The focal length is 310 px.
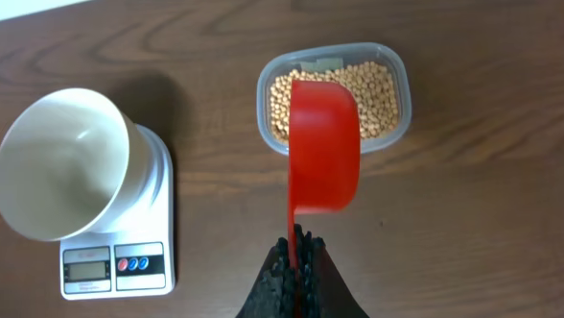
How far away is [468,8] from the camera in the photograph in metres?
0.396

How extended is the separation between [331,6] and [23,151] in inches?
16.98

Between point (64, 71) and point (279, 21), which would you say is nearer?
point (279, 21)

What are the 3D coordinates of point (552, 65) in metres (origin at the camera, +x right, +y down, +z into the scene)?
(0.325, -0.111, 0.362)

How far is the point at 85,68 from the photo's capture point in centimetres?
48.8

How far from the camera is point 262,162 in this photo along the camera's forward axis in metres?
0.400

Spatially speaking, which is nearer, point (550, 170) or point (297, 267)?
point (297, 267)

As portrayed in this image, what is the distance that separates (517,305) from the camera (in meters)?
0.314

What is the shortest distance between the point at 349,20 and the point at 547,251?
0.357m

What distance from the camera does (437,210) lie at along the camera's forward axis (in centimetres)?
34.9

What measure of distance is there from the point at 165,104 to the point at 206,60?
0.284 feet

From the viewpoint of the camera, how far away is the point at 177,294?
1.261 ft

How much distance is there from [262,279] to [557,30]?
0.488 m

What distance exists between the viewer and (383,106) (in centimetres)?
33.2

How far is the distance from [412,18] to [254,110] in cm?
24.3

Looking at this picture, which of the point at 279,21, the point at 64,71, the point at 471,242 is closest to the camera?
the point at 471,242

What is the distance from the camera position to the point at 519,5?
0.385 m

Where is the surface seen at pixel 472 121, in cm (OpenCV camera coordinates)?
(22.7, -4.5, 36.5)

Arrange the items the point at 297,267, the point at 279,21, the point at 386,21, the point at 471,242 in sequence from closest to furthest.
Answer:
1. the point at 297,267
2. the point at 471,242
3. the point at 386,21
4. the point at 279,21

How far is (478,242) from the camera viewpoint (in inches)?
13.16

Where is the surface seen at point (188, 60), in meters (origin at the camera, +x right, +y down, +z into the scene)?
(-0.136, -0.144, 0.455)

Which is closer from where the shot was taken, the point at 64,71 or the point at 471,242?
the point at 471,242

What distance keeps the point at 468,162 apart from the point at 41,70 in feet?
2.104
